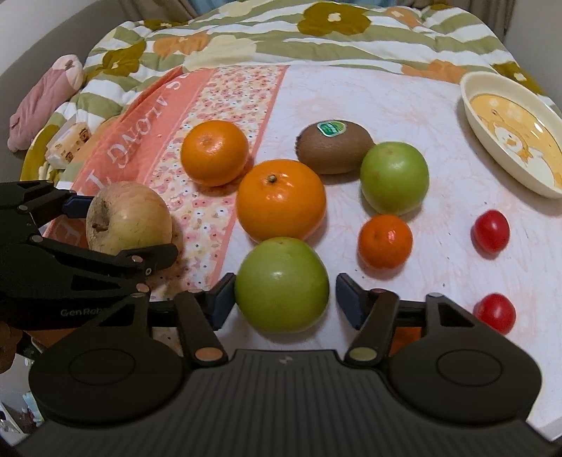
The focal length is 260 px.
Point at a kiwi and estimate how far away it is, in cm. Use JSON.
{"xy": [335, 147], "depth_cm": 18.8}
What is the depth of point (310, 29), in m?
0.723
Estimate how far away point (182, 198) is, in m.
0.226
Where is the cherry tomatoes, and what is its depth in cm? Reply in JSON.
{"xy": [490, 231], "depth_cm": 15.0}
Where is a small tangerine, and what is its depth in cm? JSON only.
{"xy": [385, 241], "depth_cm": 15.2}
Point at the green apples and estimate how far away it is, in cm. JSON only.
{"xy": [282, 285], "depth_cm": 12.7}
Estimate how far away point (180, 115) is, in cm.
29.3
